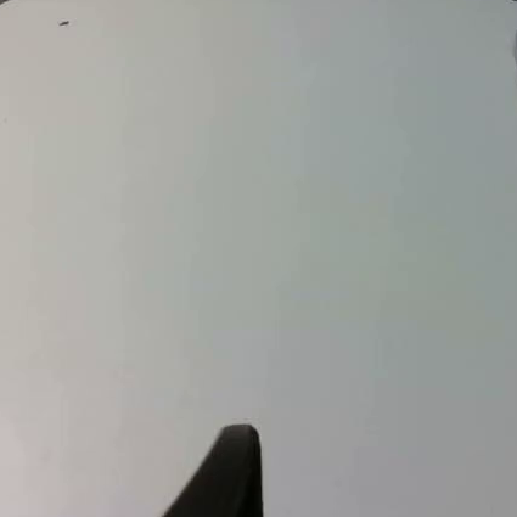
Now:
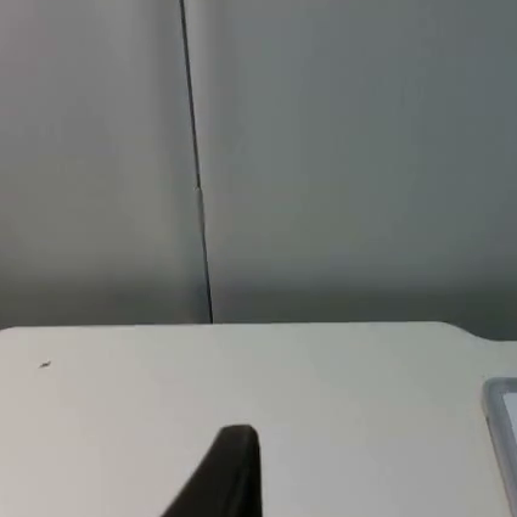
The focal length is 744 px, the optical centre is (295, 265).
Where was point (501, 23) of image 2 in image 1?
out of view
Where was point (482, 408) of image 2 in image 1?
[514, 54]
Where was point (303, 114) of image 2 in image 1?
out of view
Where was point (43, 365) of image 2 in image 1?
[63, 23]
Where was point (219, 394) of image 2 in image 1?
[242, 48]
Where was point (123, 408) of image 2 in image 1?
[144, 59]
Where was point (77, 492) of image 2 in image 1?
[102, 122]
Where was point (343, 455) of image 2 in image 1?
[369, 94]
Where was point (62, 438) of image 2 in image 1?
[85, 82]
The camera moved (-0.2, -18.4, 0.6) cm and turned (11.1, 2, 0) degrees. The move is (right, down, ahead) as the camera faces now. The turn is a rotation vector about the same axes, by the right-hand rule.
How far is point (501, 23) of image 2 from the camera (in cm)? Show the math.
In image 1: out of view, so can't triangulate
Estimated depth ≈ 61.5 cm
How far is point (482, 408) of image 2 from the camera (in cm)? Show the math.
In image 1: (514, 54)
Lens distortion: small
With the camera's turn undone = (514, 54) rotated by (-11.1, -2, 0) degrees = (479, 205)
Disparity in y = 205 - 408 = -203 px
Pixels from centre = 205 - 265 = -60 px
Depth = (focal length * move down - pixels from centre * move ahead) / disparity = (744 * (-18.4) - (-60) * 0.6) / (-203) = (-13689.6 - (-36)) / (-203) = -13653.6 / (-203) = 67.3 cm
